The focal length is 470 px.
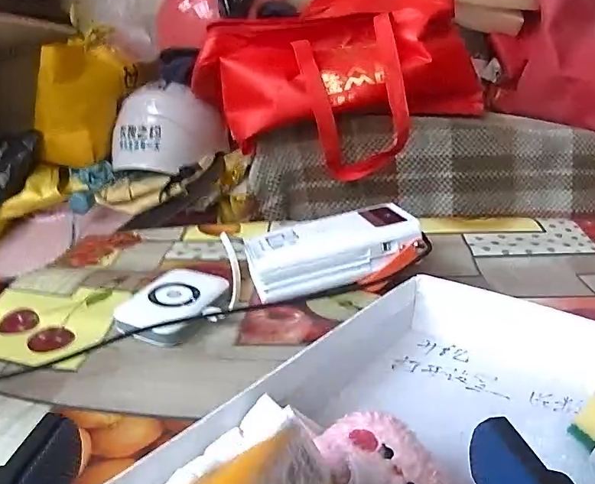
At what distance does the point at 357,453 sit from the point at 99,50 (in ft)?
2.68

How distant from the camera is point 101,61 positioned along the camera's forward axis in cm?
73.8

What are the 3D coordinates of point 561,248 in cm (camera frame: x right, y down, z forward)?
(28.9, 0.0, 45.9)

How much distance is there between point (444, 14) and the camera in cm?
61.6

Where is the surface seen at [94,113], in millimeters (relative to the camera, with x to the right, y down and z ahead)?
(-344, -229, 739)

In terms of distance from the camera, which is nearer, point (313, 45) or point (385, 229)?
point (385, 229)

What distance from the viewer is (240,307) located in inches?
14.53

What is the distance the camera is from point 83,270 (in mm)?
438

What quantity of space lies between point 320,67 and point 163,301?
0.42 metres

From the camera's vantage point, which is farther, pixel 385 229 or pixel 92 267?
pixel 92 267

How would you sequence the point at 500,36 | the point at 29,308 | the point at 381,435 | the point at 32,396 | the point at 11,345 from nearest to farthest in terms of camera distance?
the point at 381,435 → the point at 32,396 → the point at 11,345 → the point at 29,308 → the point at 500,36

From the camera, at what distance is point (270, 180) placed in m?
0.68

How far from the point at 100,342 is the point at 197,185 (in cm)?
44.9

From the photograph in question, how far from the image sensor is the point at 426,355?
294 mm

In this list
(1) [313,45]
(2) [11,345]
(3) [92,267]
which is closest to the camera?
(2) [11,345]

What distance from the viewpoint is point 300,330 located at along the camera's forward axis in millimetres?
341

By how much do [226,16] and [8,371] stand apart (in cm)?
61.7

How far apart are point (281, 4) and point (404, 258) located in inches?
21.65

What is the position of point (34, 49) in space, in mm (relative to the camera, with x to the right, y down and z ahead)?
(-566, -441, 859)

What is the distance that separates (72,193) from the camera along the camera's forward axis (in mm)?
699

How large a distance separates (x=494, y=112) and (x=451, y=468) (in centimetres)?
65.0

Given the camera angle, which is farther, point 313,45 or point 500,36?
point 500,36

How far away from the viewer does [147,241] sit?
1.726 feet
